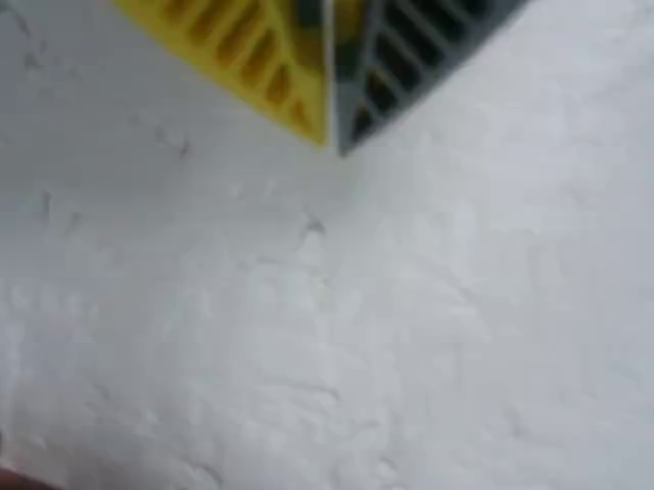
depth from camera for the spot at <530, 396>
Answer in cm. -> 14.8 centimetres
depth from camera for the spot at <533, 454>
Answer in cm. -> 14.3 centimetres
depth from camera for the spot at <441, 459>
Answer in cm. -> 14.4 centimetres
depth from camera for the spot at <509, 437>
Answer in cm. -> 14.5 centimetres
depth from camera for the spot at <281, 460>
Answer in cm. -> 14.6 centimetres
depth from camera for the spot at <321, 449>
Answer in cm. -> 14.6 centimetres
